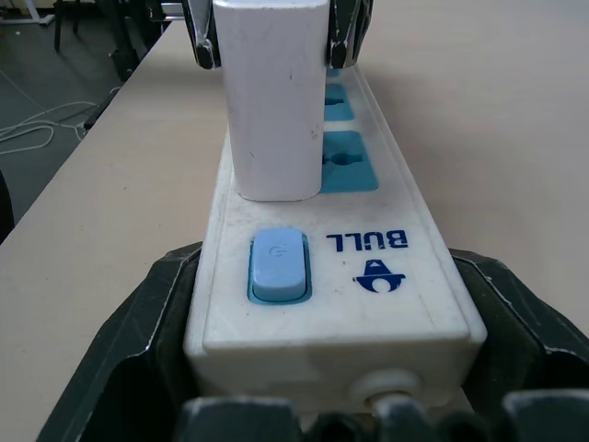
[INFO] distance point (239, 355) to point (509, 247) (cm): 11.3
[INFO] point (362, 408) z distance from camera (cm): 7.2
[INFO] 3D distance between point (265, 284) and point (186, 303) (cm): 1.6
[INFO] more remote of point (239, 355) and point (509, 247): point (509, 247)
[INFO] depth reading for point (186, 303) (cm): 7.0
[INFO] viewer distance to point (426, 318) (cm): 6.5
